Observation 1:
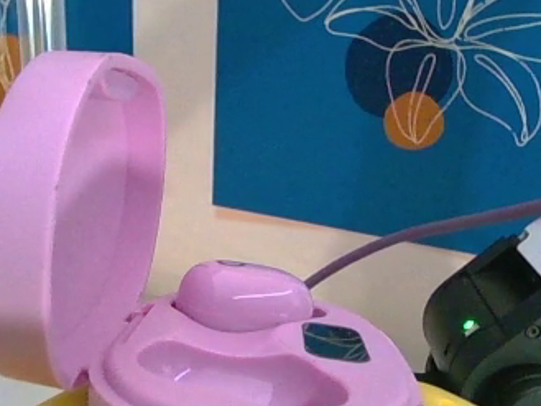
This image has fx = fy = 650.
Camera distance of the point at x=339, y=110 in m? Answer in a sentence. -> The camera is 0.699 meters from the point at x=339, y=110.
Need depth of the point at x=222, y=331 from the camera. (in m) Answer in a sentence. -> It's roughly 0.086 meters from the lens.
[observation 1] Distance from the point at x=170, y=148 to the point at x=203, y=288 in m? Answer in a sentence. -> My estimate is 0.717 meters.
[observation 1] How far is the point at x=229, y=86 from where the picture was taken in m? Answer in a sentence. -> It's roughly 0.738 meters from the lens.
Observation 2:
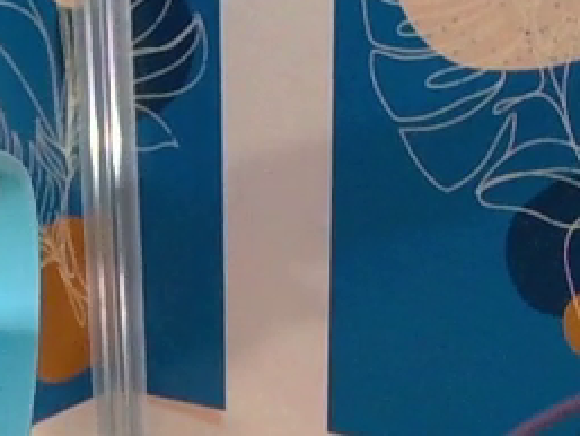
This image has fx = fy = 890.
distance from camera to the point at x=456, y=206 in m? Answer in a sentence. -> It's roughly 0.731 meters from the lens.
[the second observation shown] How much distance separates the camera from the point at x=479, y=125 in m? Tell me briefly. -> Around 0.716 meters.
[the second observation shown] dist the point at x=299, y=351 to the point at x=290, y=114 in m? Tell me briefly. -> Looks like 0.213 meters.
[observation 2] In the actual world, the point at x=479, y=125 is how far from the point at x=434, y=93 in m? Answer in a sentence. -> They're about 0.044 meters apart.
